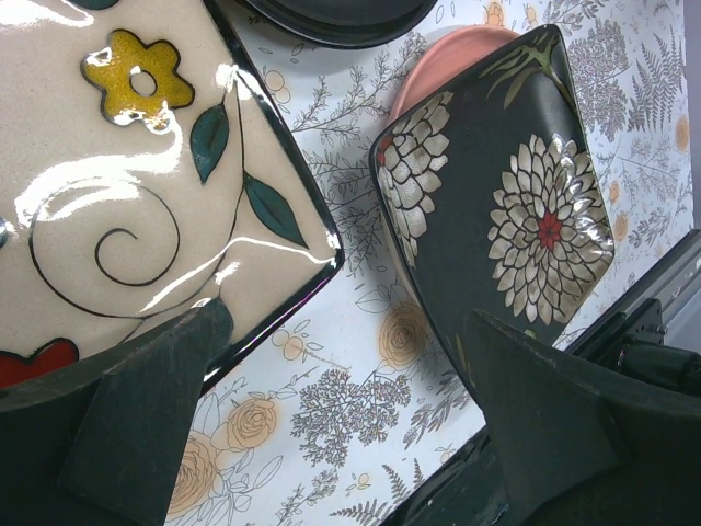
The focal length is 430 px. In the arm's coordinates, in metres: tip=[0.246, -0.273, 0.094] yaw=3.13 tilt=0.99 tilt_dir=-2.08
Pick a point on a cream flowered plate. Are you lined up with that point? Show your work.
Cream flowered plate: pixel (159, 194)
Spot straight below the gripper: (285, 306)
Offset right in the image: about -0.049 m
Offset up in the image: about 0.043 m
Image right, in the arm's axes = (cos(yaw), sin(yaw)) = (cos(3.13), sin(3.13)) = (-1.000, 0.012)
Image up, in the arm's axes = (-sin(yaw), cos(yaw)) = (-0.012, -1.000)
Move = offset right * image right + offset up * image up = -0.049 * (-1.000, 0.012) + 0.043 * (-0.012, -1.000) = (0.048, -0.044) m
New position = tip + move = (0.246, -0.273) + (0.048, -0.044) = (0.294, -0.317) m
Distance to move = sqrt(0.048^2 + (-0.044)^2) = 0.065 m
Lined up (within 0.02 m)? 0.065 >= 0.02, so no
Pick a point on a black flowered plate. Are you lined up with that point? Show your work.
Black flowered plate: pixel (483, 172)
Spot straight below the gripper: (285, 306)
Offset right in the image: about 0.149 m
Offset up in the image: about 0.073 m
Image right, in the arm's axes = (cos(yaw), sin(yaw)) = (cos(3.13), sin(3.13)) = (-1.000, 0.012)
Image up, in the arm's axes = (-sin(yaw), cos(yaw)) = (-0.012, -1.000)
Move = offset right * image right + offset up * image up = 0.149 * (-1.000, 0.012) + 0.073 * (-0.012, -1.000) = (-0.150, -0.071) m
New position = tip + move = (0.246, -0.273) + (-0.150, -0.071) = (0.096, -0.344) m
Distance to move = sqrt((-0.150)^2 + (-0.071)^2) = 0.166 m
Lined up (within 0.02 m)? 0.166 >= 0.02, so no
